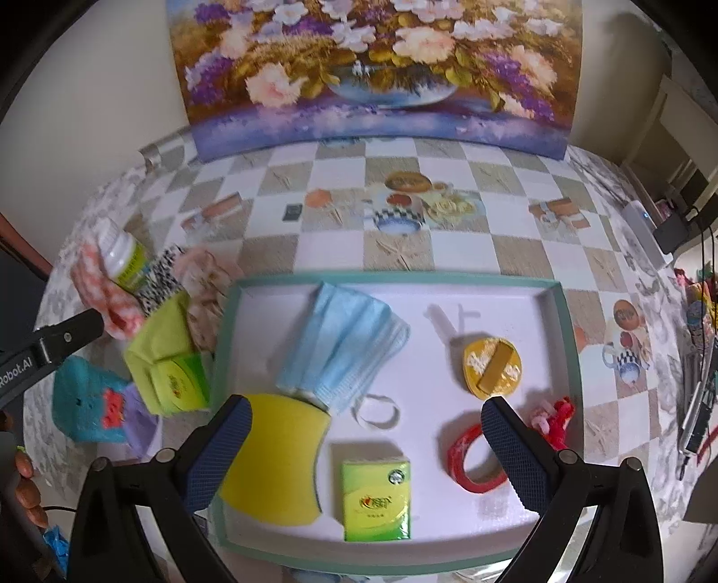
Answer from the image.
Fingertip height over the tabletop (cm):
8.3
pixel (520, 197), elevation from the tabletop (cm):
0.0
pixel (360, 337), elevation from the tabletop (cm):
2.5
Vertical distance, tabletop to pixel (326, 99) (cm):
5.9
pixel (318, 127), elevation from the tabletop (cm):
2.0
